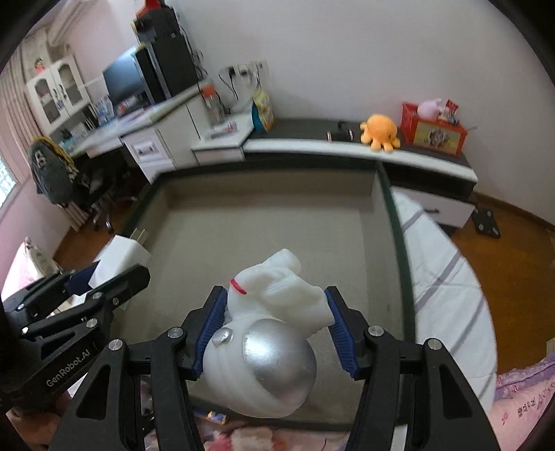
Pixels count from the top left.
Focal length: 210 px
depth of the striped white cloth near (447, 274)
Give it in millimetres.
160
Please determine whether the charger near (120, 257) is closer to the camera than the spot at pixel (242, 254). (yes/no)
Yes
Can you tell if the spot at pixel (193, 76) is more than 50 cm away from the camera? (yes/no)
Yes
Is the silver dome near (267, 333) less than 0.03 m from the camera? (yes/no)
No
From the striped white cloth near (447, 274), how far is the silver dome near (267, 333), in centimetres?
19.6
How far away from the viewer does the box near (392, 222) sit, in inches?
6.2
